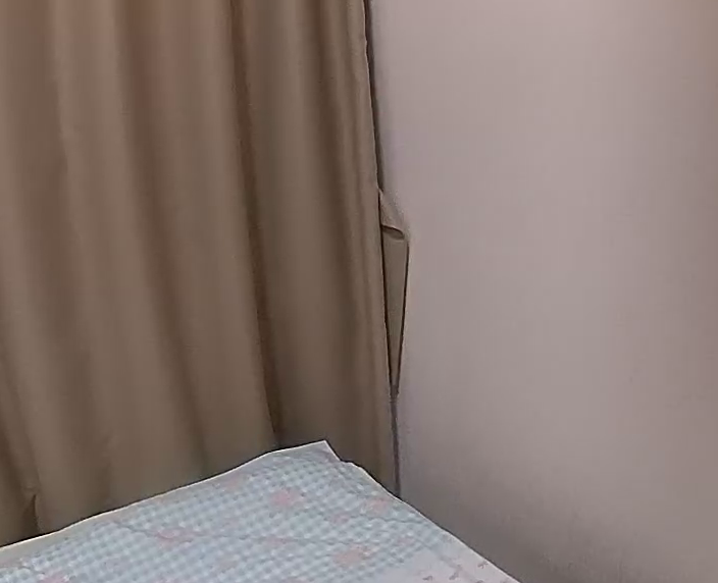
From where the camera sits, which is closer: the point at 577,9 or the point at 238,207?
the point at 577,9

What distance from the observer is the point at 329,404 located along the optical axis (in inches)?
48.97

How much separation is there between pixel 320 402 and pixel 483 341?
40.6 centimetres

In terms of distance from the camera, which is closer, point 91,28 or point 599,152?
point 599,152

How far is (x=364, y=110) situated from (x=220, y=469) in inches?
28.05

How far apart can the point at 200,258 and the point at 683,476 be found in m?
0.827

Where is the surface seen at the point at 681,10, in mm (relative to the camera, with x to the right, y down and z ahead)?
(331, -316, 560)

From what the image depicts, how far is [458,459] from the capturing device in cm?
108.8

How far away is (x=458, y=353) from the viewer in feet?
3.402

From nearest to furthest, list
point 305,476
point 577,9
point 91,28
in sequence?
point 577,9, point 91,28, point 305,476

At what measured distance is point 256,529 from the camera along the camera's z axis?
2.919 feet

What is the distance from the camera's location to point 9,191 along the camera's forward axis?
88.0cm

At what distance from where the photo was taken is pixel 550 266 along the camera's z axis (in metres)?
0.822

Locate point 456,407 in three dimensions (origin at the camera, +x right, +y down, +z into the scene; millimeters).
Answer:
(169, 198, 1071)

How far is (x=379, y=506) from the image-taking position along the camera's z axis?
941 millimetres

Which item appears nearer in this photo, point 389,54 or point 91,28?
point 91,28

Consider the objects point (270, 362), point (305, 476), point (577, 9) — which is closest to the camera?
point (577, 9)

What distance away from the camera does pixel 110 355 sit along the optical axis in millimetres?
1028

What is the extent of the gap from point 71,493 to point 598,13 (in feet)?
3.635

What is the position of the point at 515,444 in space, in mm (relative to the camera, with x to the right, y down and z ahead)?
(246, 236, 946)

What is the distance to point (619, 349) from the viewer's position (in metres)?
0.739

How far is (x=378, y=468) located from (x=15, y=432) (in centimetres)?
71.6

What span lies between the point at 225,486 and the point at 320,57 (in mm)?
747
